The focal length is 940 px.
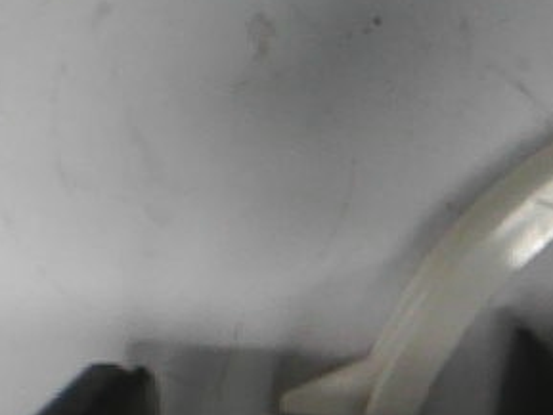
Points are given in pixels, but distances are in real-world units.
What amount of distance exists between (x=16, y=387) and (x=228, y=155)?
43 millimetres

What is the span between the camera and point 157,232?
0.414ft

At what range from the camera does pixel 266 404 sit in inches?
5.05

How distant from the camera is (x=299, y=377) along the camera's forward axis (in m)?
0.127

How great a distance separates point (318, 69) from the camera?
0.400 ft

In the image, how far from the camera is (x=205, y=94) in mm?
123

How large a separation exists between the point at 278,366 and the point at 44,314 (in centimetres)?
3.2

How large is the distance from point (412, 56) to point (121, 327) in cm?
5.3

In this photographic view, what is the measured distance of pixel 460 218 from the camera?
12.2cm

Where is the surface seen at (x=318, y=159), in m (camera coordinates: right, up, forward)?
(0.006, 0.006, 0.123)

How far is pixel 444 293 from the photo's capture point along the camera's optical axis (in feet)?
0.357

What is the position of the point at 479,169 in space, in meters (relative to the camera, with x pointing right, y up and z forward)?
(0.027, 0.005, 0.122)

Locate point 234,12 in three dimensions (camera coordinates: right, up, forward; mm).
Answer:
(-5, 25, 122)

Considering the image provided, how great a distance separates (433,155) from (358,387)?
3.1 cm

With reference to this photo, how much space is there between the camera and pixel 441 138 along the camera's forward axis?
0.400 feet

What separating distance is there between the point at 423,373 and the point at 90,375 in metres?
0.039

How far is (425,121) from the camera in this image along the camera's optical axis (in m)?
0.122
